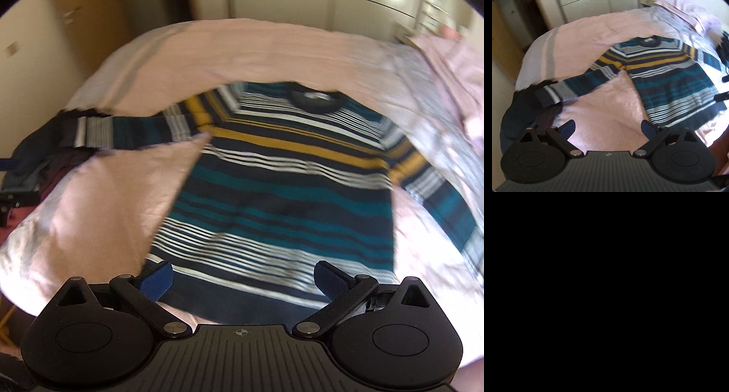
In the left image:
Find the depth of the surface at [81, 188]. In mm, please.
It's 417mm away.
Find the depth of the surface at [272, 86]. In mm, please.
It's 567mm away.
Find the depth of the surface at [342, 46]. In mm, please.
It's 730mm away.
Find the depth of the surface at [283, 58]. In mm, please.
It's 686mm away.
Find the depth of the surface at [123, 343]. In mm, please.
It's 44mm away.
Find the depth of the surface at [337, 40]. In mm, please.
It's 748mm away.
